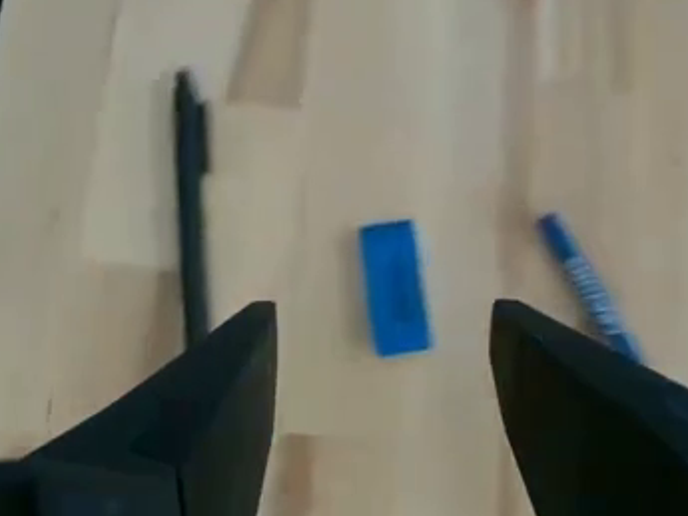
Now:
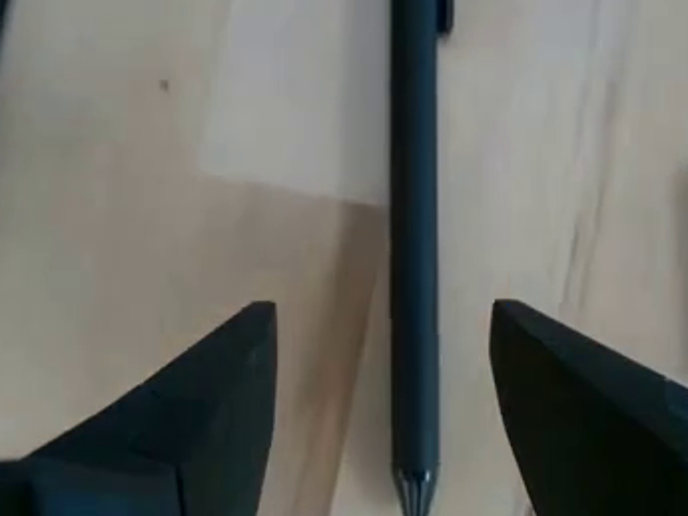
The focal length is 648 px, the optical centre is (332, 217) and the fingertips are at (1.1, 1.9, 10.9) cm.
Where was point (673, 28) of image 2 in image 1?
[331, 156]
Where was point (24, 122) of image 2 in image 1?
out of view
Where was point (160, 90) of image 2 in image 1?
[53, 216]
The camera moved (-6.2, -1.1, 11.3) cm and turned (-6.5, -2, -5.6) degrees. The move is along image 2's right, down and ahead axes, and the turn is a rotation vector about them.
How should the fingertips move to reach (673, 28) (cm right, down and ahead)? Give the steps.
Same point in image 1: (331, 156)
Lens distortion: small
With the camera's turn undone = (331, 156) rotated by (6.5, 2, 5.6) degrees = (363, 82)
Parallax in x = 363 - 673 = -310 px
Pixels from centre = 363 - 332 = 31 px
Depth = (focal length * move right - pixels from centre * move ahead) / parallax = (648 * (-6.2) - 31 * 11.3) / (-310) = (-4017.6 - 350.3) / (-310) = -4367.9 / (-310) = 14.1 cm
Right of the camera = (x - centre x) * depth / focal length = (673 - 332) * 14.1 / 648 = 7.4 cm
Down from the camera = (y - centre y) * depth / focal length = (28 - 217) * 14.1 / 648 = -4.1 cm
Offset = (right, down, depth) - fingertips = (7.4, -4.1, 14.1) - (1.1, 1.9, 10.9) = (6.3, -6.0, 3.2) cm
Would closing now pinch that exact spot? no
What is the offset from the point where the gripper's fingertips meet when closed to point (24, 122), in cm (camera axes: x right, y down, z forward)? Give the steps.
Same point in image 1: out of view, so can't triangulate
Depth ~ 14.4 cm
Right of the camera = (x - centre x) * depth / focal length = (24 - 332) * 14.4 / 648 = -6.8 cm
Down from the camera = (y - centre y) * depth / focal length = (122 - 217) * 14.4 / 648 = -2.1 cm
Offset = (right, down, depth) - fingertips = (-6.8, -2.1, 14.4) - (1.1, 1.9, 10.9) = (-7.9, -4.0, 3.5) cm
Would closing now pinch that exact spot? no
